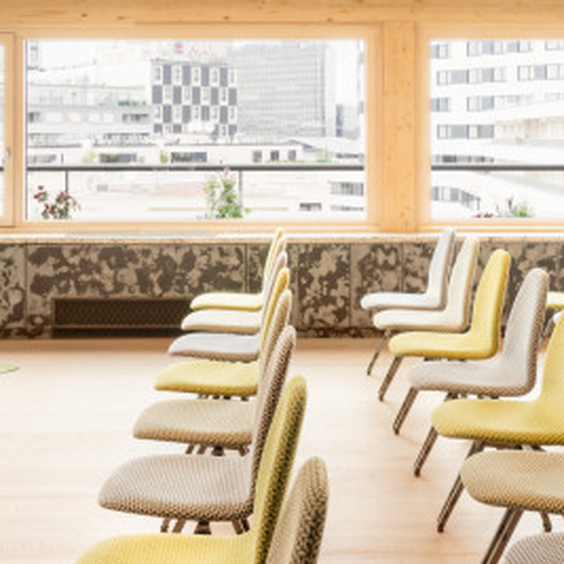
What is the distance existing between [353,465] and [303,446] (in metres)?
0.37

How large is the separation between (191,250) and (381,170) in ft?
5.44

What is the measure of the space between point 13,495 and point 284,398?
2.64 meters

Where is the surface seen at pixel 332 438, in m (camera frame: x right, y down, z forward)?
(0.26, 0.79, 5.08)

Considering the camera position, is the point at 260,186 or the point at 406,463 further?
the point at 260,186

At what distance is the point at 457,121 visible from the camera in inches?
313

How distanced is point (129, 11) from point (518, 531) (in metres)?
5.42

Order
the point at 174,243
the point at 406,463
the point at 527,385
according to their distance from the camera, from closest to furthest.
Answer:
the point at 527,385 < the point at 406,463 < the point at 174,243

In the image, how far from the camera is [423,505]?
13.4 feet

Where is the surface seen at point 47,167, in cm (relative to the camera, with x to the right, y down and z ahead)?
(-191, -94, 803)

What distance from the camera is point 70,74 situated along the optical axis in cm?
795

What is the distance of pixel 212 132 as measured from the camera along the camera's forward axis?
807cm

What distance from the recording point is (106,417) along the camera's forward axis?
5557 millimetres

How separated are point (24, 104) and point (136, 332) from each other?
207 centimetres

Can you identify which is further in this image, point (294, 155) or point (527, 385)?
point (294, 155)

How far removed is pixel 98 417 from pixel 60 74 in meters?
3.50

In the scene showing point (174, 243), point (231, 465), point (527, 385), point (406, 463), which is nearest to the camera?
point (231, 465)

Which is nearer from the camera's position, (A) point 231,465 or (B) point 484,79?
(A) point 231,465

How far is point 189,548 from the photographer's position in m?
2.36

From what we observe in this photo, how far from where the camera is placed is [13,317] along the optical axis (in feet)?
25.1

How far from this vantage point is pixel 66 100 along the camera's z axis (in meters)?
7.97

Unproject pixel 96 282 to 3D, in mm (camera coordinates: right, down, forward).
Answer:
(-1431, -9, 7654)

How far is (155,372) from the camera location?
661 cm
